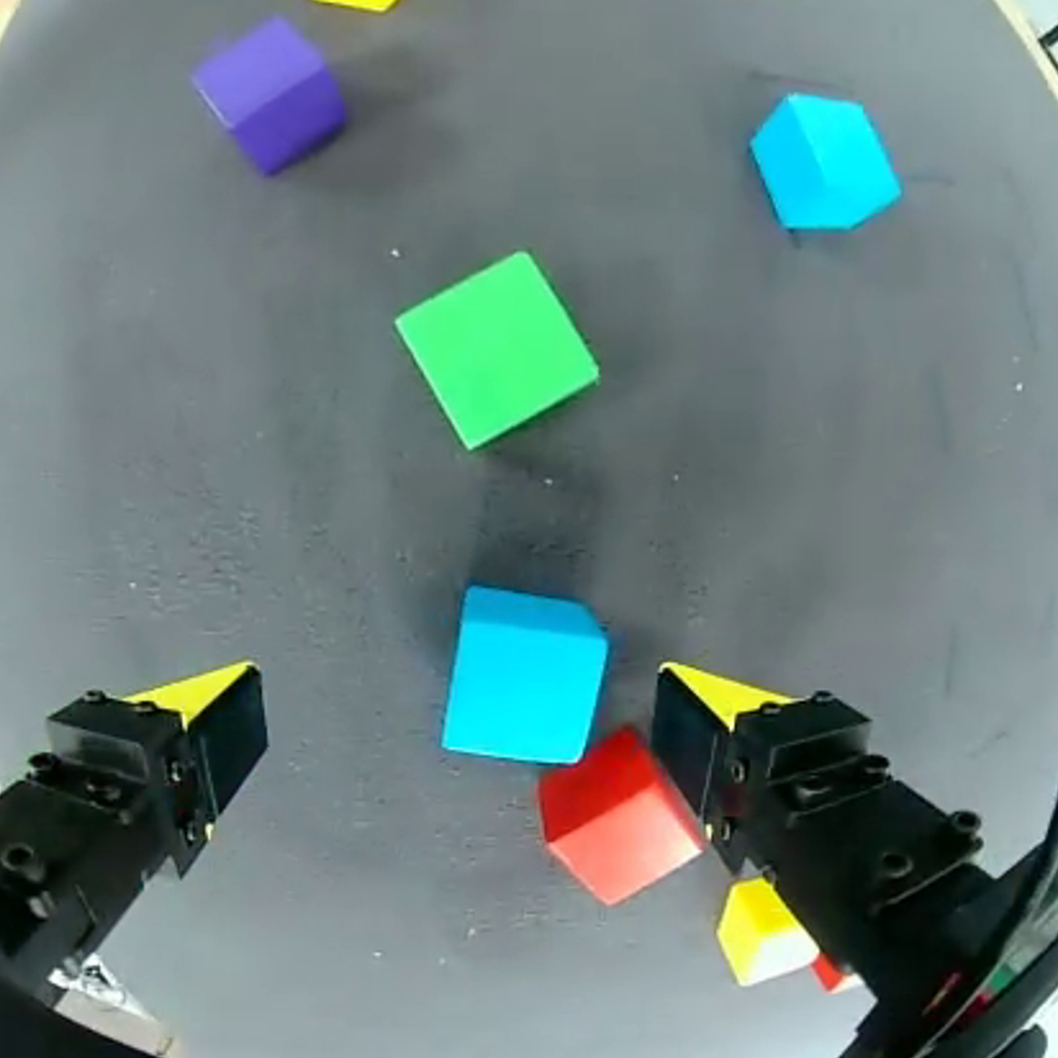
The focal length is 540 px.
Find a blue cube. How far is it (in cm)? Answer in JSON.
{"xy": [530, 674], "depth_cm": 9.9}
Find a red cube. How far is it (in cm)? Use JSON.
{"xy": [617, 815], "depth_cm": 10.0}
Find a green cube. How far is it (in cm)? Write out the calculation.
Location: (496, 350)
Opposite edges: (430, 386), (567, 310)
Apparent size = √((567 − 430)² + (386 − 310)²) = 157 px
Physical size ≈ 3.0 cm
Depth = focal length × physical size ÷ apparent size = 540 × 3.0 ÷ 157 = 10.3 cm
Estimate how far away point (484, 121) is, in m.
0.129
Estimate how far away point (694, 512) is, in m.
0.129
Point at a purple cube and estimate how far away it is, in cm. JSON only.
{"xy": [268, 91], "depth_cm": 10.2}
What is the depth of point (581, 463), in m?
0.130
